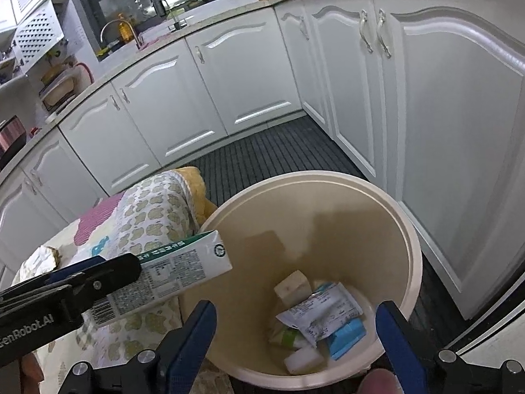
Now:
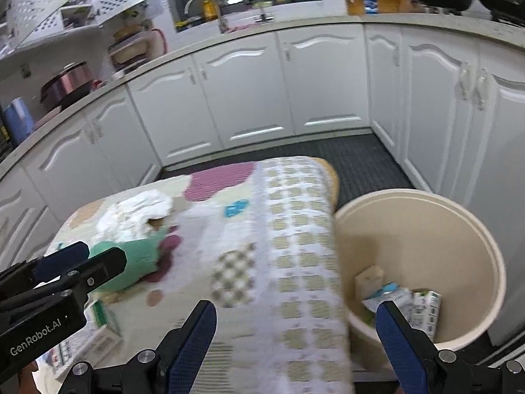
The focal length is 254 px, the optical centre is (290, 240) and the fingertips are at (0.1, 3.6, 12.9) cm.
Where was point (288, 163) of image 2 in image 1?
[148, 184]
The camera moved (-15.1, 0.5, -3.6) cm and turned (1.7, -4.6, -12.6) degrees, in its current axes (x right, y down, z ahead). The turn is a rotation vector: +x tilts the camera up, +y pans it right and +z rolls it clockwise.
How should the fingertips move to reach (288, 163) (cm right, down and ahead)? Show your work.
Same point in image 1: (148, 184)
Lens distortion: too large to triangulate
Depth ≈ 35.4 cm
Right of the camera ≈ -0.2 cm
Down from the camera ≈ -11.1 cm
Offset = (right, down, depth) - fingertips = (-0.2, -11.1, 35.4) - (0.1, 3.6, 12.9) = (-0.3, -14.7, 22.5) cm
Between the fingers? no
